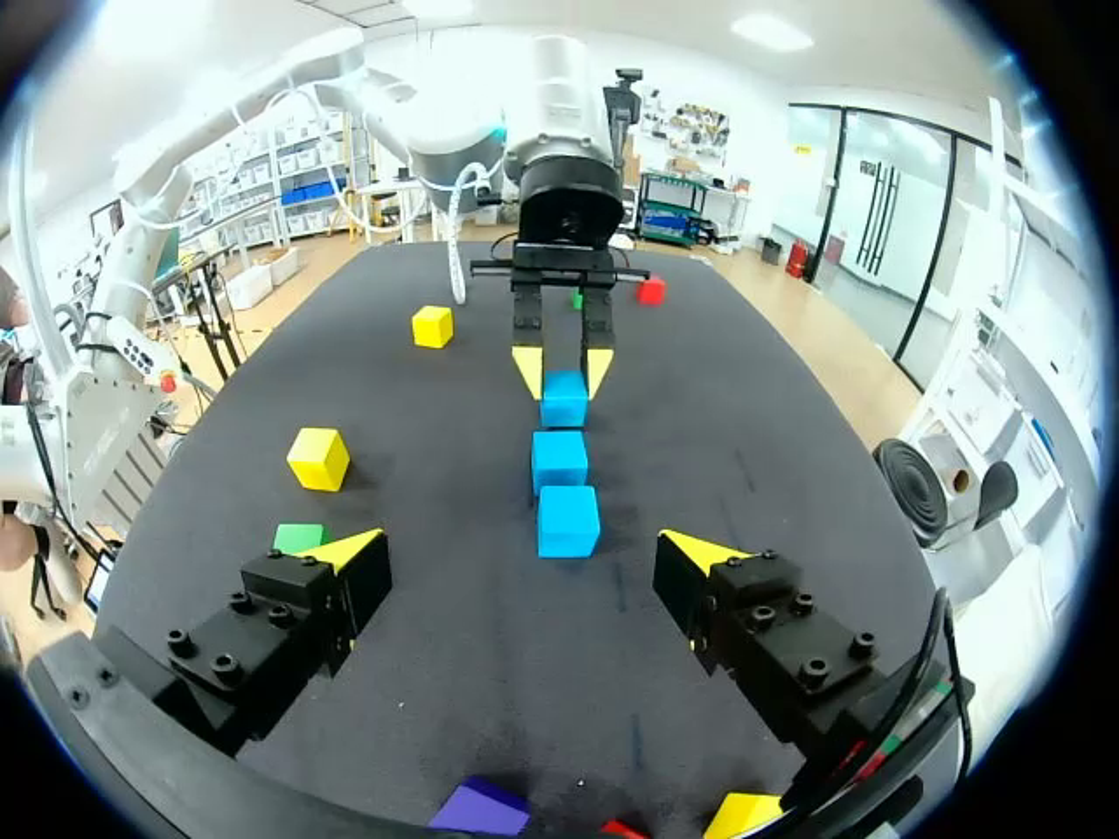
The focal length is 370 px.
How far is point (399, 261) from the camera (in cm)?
55.4
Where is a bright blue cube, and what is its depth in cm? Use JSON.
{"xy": [569, 528], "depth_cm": 18.0}
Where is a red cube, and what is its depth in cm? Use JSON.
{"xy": [651, 292], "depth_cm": 45.1}
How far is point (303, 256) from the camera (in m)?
3.03
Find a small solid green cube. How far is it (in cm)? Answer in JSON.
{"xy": [292, 537], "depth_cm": 15.5}
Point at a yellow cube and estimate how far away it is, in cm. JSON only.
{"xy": [317, 458], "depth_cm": 19.9}
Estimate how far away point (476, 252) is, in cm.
58.3
